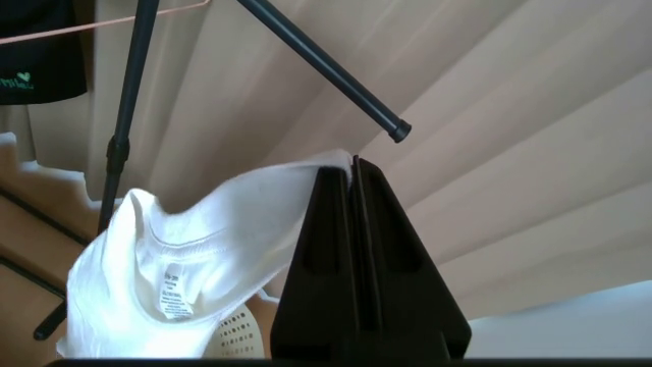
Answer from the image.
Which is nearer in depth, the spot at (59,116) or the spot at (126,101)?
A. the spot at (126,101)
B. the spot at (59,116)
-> A.
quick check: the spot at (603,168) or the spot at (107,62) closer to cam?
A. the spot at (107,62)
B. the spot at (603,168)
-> B.
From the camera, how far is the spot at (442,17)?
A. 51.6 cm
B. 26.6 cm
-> A.
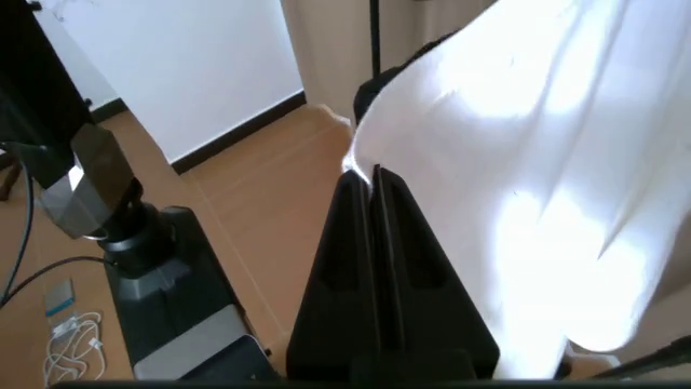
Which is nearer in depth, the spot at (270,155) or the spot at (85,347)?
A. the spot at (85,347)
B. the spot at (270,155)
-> A.
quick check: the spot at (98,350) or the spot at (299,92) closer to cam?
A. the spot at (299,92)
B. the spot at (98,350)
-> B.
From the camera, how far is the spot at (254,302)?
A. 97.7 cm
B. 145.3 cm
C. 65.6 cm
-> B.
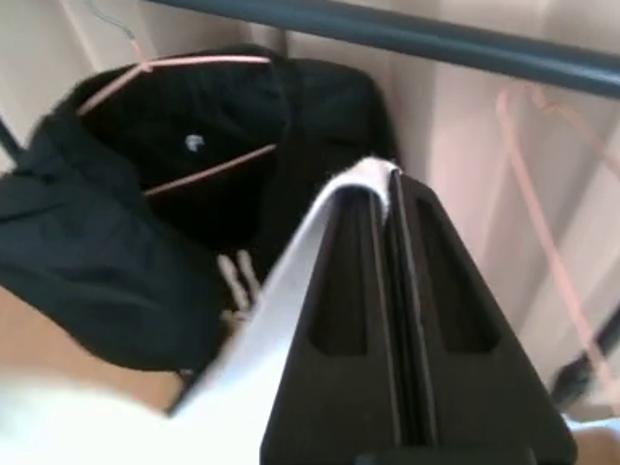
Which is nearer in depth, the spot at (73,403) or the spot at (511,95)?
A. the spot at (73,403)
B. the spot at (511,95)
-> B.
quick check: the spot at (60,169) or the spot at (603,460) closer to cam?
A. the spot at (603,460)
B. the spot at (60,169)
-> B.
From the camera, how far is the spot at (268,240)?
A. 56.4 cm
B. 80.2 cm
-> A.
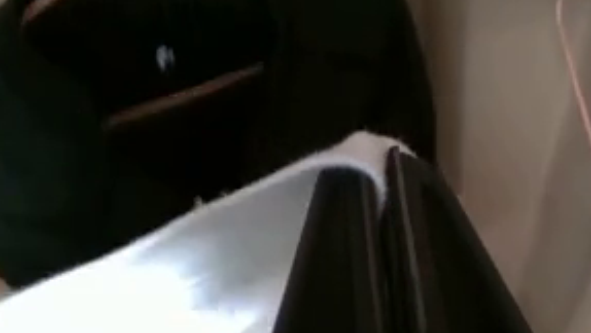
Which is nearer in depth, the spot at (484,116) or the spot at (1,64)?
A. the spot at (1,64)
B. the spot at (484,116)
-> A.
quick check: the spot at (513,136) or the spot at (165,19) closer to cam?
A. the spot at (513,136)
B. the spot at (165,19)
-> B.
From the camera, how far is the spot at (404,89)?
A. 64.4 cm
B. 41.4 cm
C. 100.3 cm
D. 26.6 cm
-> A.
